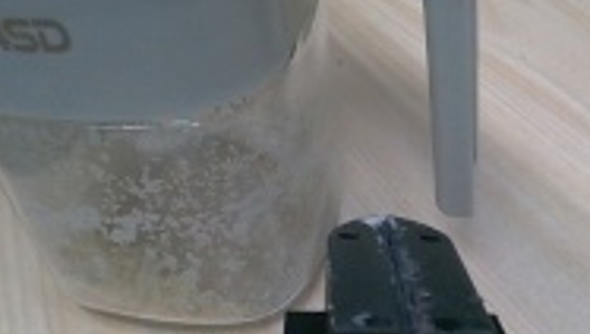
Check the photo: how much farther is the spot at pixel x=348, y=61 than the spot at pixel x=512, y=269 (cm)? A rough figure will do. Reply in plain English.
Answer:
Estimated 8 cm.
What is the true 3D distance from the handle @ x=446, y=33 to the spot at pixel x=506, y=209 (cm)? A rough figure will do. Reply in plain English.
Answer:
My estimate is 8 cm.
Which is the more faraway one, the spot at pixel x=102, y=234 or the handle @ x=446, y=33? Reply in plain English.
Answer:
Probably the spot at pixel x=102, y=234.
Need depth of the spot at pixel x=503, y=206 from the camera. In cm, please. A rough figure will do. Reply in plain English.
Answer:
Looks like 19 cm.
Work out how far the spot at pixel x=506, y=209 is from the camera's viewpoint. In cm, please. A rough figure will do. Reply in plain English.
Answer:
19 cm, roughly.
